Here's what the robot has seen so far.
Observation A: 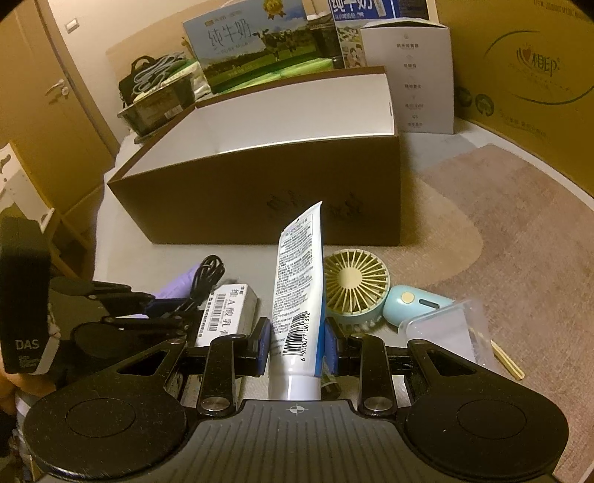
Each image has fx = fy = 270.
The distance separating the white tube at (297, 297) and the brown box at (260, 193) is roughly 13.8 centimeters.
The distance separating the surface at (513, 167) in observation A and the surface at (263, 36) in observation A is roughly 56.8 centimeters.
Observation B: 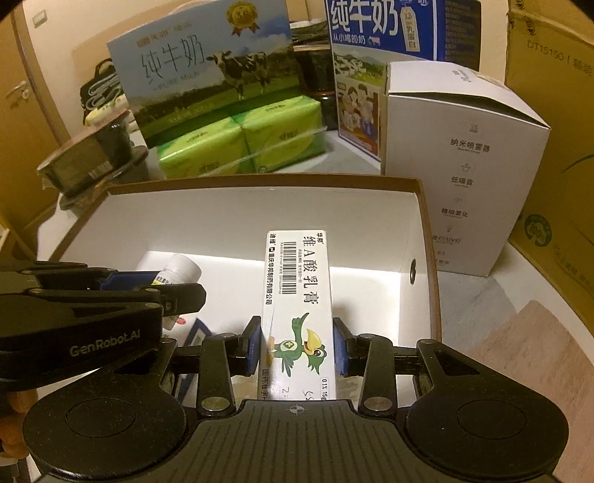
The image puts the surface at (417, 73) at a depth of 18.4 centimeters.
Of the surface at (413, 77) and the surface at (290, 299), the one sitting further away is the surface at (413, 77).
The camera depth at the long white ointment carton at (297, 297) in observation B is 13.8 centimeters.
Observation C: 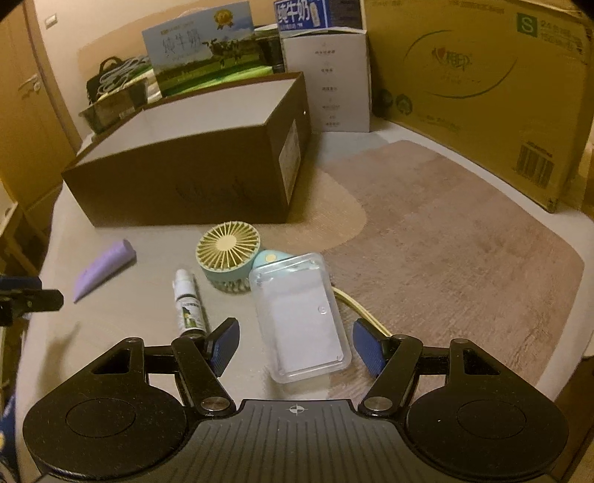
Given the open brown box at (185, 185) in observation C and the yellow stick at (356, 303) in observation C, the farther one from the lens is the open brown box.
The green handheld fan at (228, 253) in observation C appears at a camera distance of 24.9 centimeters.
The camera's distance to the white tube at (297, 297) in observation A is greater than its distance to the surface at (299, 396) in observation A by 3.6 centimeters.
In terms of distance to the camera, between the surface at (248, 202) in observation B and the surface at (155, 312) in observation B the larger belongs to the surface at (248, 202) in observation B.
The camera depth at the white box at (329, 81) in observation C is 39.1 centimeters.
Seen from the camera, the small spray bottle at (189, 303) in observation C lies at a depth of 23.1 centimeters.
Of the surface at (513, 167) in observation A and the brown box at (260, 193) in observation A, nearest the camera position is the brown box at (260, 193) in observation A.
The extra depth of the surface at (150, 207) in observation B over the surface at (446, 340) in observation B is 6.0 centimeters.
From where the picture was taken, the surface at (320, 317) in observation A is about 12.7 centimeters away.
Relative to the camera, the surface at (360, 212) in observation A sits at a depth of 24.1 centimeters.
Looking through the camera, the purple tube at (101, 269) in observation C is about 28.5 centimeters away.
